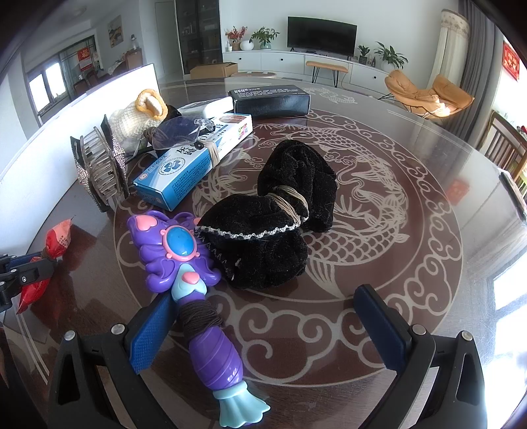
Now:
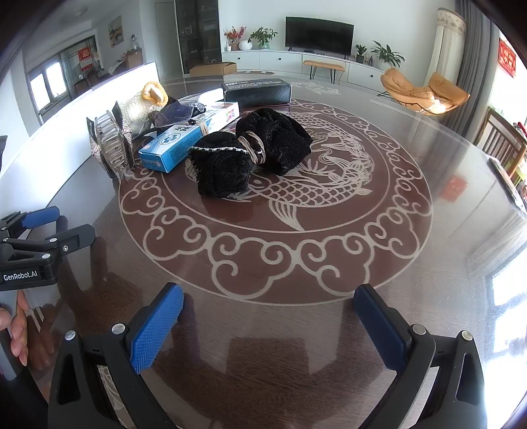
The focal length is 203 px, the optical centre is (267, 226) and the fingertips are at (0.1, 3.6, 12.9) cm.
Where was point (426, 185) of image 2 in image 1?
[455, 219]
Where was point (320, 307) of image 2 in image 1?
[359, 382]
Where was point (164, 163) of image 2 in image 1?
[166, 200]
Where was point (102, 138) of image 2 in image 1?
[91, 161]
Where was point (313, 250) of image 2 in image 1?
[354, 321]
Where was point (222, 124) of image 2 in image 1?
[234, 143]
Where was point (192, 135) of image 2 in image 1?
[199, 161]
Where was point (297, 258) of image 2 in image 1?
[338, 333]
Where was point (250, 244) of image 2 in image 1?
[284, 318]
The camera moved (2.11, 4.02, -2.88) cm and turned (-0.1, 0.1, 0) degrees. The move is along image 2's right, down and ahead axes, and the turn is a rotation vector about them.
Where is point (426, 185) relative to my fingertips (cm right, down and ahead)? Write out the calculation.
In image 1: (455, 219)
Lens distortion: too large to triangulate
Depth by eye ≈ 17.7 cm
Right of the camera ≈ 18.4 cm
Down from the camera ≈ -4.8 cm
From the fingertips = (right, down, depth) − fingertips = (18.4, -4.8, 17.7) − (0.1, 3.6, 12.9) = (18.3, -8.4, 4.8) cm
Between the fingers? no
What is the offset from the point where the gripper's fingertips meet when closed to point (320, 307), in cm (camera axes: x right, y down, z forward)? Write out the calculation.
In image 1: (359, 382)
Lens distortion: too large to triangulate
Depth by eye ≈ 10.9 cm
Right of the camera ≈ 3.1 cm
Down from the camera ≈ 4.7 cm
From the fingertips = (right, down, depth) − fingertips = (3.1, 4.7, 10.9) − (0.1, 3.6, 12.9) = (3.0, 1.1, -2.0) cm
Between the fingers? maybe
